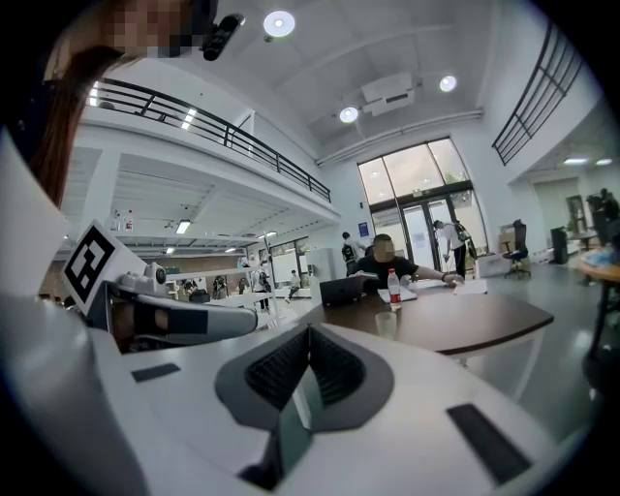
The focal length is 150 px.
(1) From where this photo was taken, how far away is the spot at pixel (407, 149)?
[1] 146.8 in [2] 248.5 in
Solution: 1
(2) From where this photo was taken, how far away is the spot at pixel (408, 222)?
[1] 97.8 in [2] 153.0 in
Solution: 2
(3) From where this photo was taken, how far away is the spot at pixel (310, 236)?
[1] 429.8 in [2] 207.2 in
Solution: 2
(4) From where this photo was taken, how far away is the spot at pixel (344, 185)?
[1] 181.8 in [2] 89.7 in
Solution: 1
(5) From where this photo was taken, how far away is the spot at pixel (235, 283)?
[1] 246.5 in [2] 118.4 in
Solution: 1
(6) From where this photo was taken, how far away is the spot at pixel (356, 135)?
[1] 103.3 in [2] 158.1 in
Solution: 2
